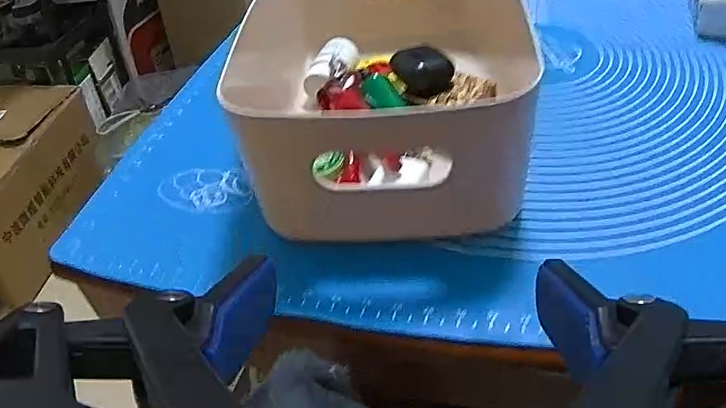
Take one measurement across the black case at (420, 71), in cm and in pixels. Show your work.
Real span ≈ 4.2 cm
Edges: (402, 83), (446, 56)
Span in the image = √((446 − 402)² + (83 − 56)²) = 52 px
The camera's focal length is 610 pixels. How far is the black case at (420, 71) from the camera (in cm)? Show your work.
Depth = focal length × real span ÷ span in the image = 610 × 4.2 ÷ 52 = 49.3 cm
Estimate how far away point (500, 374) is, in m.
0.351
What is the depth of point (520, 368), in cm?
34.3
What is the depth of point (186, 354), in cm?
7.8
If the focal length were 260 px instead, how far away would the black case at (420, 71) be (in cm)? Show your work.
Depth = focal length × real span ÷ span in the image = 260 × 4.2 ÷ 52 = 21.0 cm
